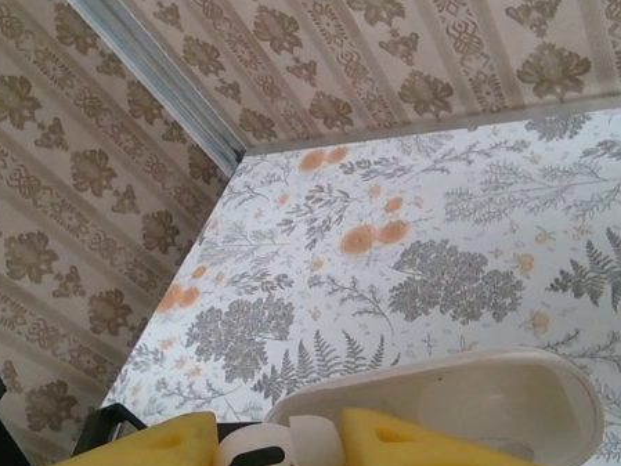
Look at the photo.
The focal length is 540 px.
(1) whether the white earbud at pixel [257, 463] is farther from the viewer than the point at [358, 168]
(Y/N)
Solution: N.
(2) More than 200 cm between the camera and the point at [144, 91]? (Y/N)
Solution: N.
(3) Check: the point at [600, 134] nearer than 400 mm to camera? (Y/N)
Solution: N.
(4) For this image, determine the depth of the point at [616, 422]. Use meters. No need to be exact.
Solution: 0.36 m.
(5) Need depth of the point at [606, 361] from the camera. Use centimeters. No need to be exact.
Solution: 39 cm.
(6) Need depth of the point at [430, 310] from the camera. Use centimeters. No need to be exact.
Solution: 49 cm.
